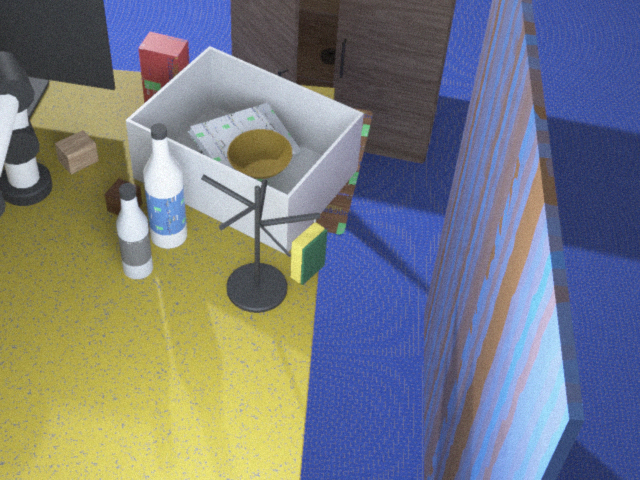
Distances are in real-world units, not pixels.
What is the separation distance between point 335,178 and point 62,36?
2.217ft

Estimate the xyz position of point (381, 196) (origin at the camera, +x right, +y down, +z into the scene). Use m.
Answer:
(0.213, -0.151, 3.404)

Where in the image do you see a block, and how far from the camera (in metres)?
(76, 152), 2.135 metres

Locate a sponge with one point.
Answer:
(308, 253)

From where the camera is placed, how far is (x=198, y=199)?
6.853 ft

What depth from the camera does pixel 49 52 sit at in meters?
2.19

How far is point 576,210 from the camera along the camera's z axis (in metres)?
3.41

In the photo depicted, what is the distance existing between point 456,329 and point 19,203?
1030 mm

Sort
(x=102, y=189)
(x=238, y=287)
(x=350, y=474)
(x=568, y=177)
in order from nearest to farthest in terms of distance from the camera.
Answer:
(x=238, y=287), (x=102, y=189), (x=350, y=474), (x=568, y=177)

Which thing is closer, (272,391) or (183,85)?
(272,391)

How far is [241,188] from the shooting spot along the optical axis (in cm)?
198.1

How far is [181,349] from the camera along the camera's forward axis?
6.163 feet

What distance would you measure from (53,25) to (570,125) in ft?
7.16

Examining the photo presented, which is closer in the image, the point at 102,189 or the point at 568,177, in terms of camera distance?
the point at 102,189

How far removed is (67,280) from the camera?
6.475ft

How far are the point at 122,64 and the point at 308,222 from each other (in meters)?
1.97

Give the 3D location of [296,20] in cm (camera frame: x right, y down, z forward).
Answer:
(-7.0, -65.1, 291.4)

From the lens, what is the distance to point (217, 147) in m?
2.08

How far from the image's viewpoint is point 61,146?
7.031ft
